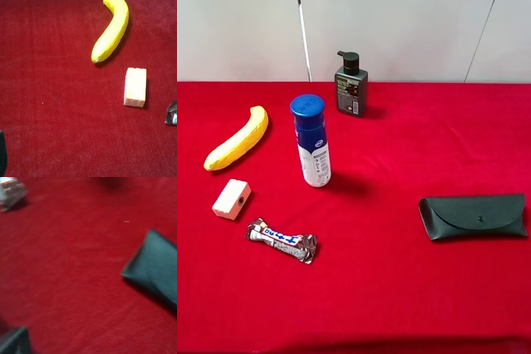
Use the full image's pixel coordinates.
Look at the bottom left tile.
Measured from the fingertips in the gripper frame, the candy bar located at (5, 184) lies 16.1 cm left, 4.1 cm up and 31.0 cm forward.
